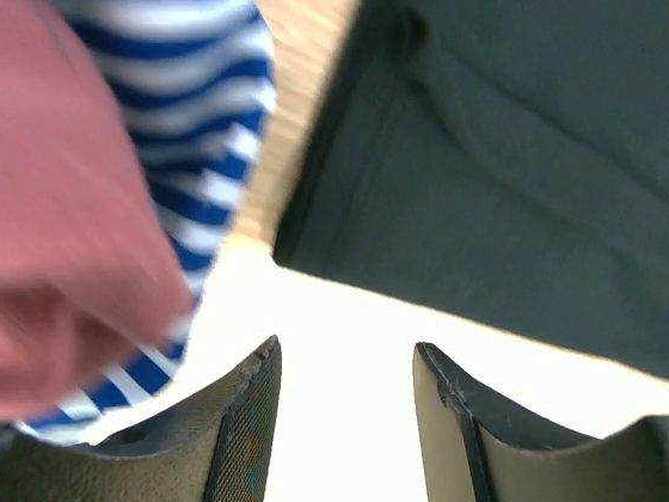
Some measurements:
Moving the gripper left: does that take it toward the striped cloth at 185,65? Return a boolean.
true
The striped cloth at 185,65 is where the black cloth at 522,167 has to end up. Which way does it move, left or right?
left
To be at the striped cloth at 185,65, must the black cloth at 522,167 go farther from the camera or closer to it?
closer
